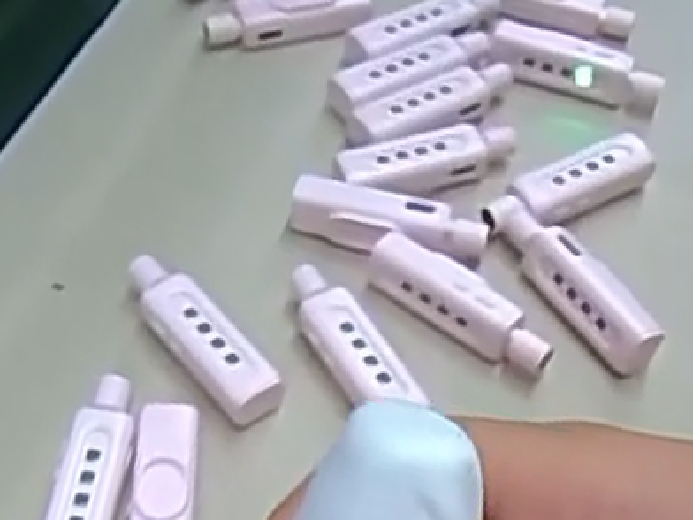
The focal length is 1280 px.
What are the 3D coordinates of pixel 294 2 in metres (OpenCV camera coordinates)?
(-0.017, -0.085, 0.428)

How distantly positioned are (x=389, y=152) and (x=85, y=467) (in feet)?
0.444

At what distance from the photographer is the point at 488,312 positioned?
342mm

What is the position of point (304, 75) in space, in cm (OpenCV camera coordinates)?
(-1.4, -6.1, 43.0)

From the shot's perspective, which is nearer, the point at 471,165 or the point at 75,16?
the point at 471,165

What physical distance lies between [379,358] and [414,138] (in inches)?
3.26

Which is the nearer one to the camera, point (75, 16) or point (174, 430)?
point (174, 430)

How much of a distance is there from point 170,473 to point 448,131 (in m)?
0.144

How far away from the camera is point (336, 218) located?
367mm

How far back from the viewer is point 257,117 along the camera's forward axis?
43.6 centimetres

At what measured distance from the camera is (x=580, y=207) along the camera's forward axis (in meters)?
0.380

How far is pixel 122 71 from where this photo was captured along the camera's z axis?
0.436 metres

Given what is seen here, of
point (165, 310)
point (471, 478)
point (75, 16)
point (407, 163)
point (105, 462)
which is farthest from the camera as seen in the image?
point (75, 16)

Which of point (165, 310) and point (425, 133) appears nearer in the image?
point (165, 310)

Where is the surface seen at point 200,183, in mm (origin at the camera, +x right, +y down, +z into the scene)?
(-51, -27, 447)

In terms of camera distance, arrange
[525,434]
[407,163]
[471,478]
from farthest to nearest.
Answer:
[407,163] > [525,434] > [471,478]

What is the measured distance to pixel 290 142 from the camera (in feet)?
1.438

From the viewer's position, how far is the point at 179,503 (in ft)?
0.983

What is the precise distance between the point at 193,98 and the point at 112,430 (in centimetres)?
15.6

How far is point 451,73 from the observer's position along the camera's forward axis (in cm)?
40.9

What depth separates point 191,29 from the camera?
1.413 feet

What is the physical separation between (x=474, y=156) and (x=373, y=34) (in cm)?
6.1

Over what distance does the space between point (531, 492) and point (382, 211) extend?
0.467 feet
